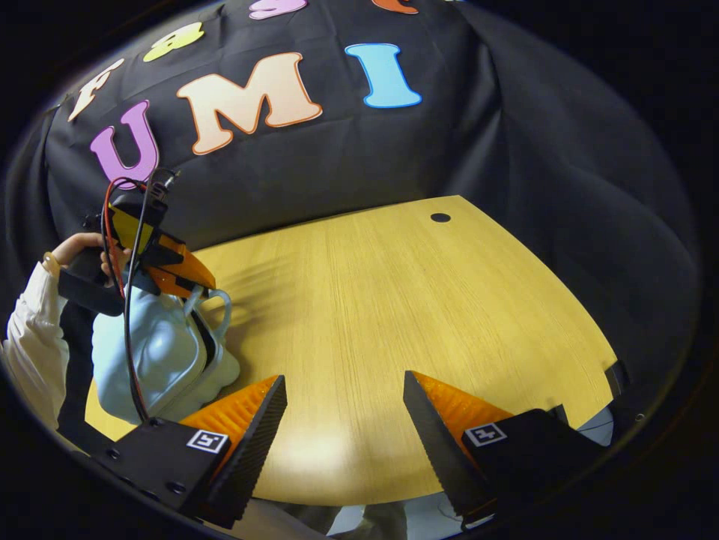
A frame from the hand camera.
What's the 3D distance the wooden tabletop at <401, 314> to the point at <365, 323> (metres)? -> 0.062 m
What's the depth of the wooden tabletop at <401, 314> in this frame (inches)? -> 15.3 in
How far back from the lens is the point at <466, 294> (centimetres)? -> 40.0 cm
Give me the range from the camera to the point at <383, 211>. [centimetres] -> 70.4 cm
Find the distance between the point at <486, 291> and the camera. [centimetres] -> 39.6 cm
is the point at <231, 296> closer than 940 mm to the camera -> yes
